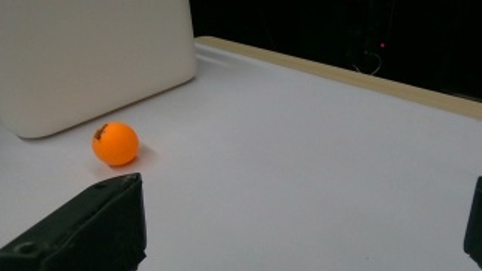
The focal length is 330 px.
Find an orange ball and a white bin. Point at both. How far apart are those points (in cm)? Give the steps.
Orange ball: pixel (115, 140), depth ≈ 29.5 cm
White bin: pixel (73, 46), depth ≈ 33.8 cm
Offset across the image ≈ 11.9 cm
Depth offset = 33.8 − 29.5 = 4.3 cm
Straight-line distance = √(offset across the image² + depth offset²) = √(11.9² + 4.3²) = 12.7 cm
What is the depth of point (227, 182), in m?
0.285
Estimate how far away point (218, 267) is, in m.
0.214
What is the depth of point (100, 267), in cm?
6.8
